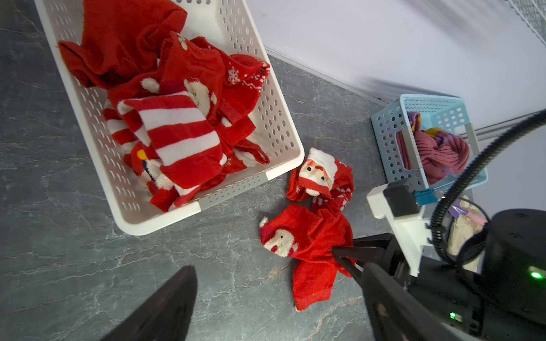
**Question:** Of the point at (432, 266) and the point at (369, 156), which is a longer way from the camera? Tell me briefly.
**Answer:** The more distant is the point at (369, 156).

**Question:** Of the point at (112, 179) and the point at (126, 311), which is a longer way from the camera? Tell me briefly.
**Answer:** The more distant is the point at (126, 311).

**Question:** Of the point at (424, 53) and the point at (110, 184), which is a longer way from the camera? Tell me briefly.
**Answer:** The more distant is the point at (424, 53).

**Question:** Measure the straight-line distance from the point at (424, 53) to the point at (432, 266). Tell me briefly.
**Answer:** I'd say 15.6 in.

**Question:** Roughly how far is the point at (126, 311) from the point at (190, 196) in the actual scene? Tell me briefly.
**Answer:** approx 6.0 in

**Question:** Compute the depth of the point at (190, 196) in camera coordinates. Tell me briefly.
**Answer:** The point at (190, 196) sits about 7.4 in away.

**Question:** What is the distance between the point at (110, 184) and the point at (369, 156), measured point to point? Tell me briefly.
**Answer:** Straight line: 17.6 in.

